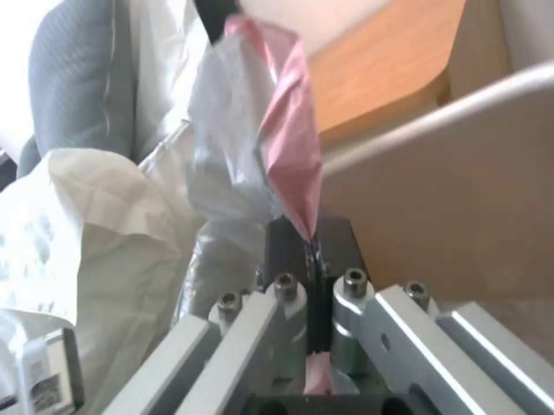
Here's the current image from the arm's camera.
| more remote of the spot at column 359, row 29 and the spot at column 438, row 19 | spot at column 359, row 29 |
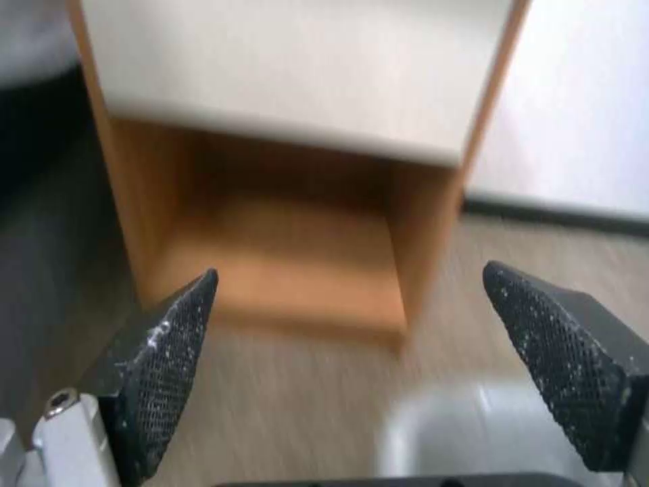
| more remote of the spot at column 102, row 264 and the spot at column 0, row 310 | spot at column 102, row 264 |
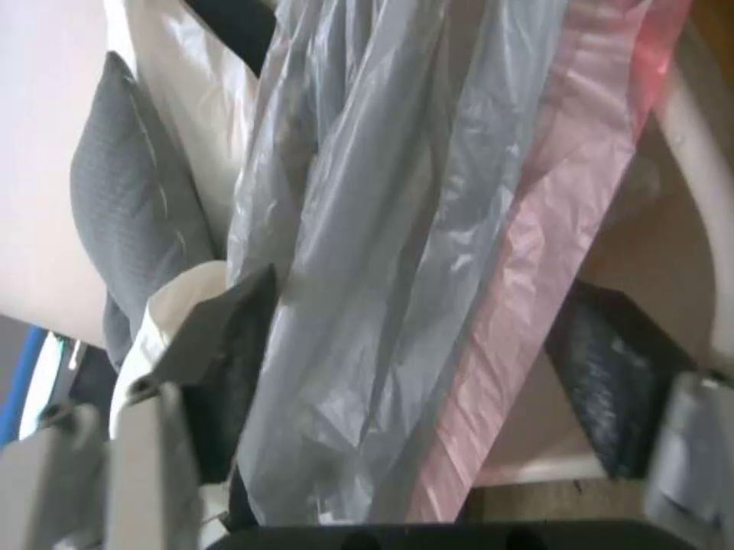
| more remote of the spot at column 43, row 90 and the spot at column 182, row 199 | spot at column 43, row 90 |
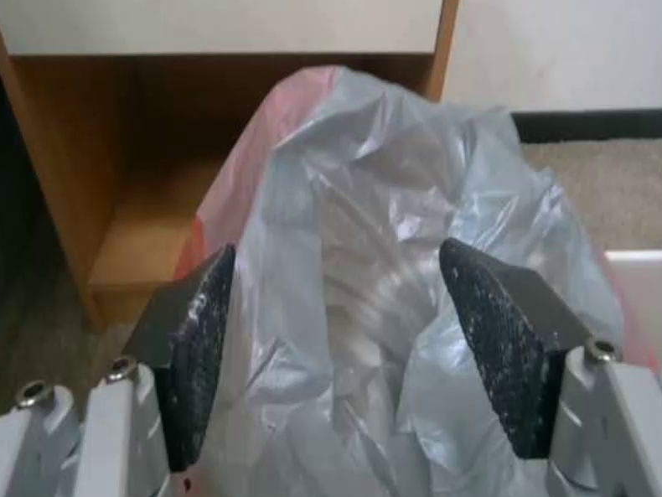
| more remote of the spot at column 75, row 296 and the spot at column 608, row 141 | spot at column 608, row 141 |
